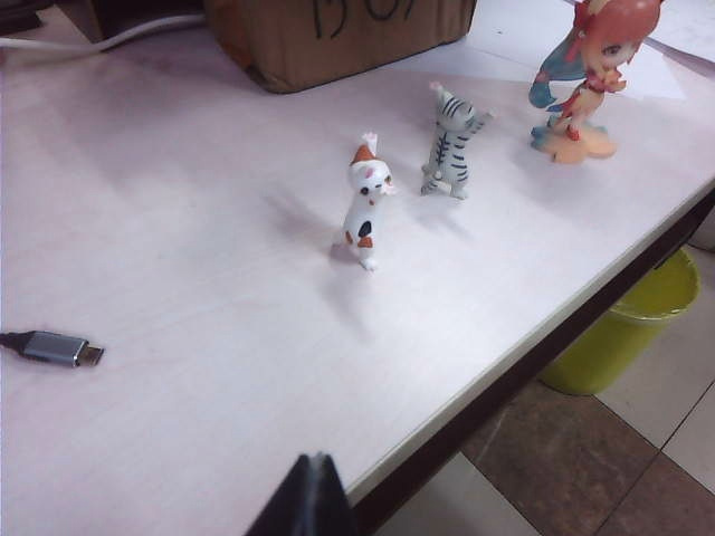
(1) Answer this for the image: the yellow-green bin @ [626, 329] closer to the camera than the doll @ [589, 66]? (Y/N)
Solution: N.
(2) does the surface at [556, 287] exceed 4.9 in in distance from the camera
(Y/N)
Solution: Y.
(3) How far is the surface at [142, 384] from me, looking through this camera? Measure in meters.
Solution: 0.198 m.
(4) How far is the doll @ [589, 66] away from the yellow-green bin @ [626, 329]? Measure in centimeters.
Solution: 57.6 cm.
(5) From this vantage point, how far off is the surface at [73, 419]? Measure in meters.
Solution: 0.187 m.
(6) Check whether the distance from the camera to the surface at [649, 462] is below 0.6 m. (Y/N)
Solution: N.
